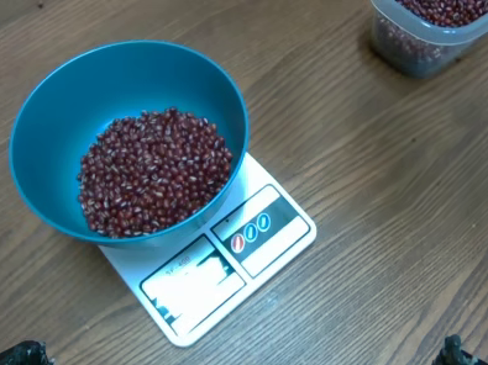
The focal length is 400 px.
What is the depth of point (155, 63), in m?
0.332
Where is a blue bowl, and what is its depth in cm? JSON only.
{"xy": [129, 78], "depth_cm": 34.3}
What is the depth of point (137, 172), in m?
0.320
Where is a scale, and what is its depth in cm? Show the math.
Position in the image: (192, 278)
Endpoints: (140, 300), (285, 191)
Apparent size = √((285 − 140)² + (300 − 191)²) = 181 px
Real size ≈ 15.1 cm
Depth = focal length × real size / apparent size = 400 × 15.1 / 181 = 33.4 cm
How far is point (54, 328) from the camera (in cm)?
32.8
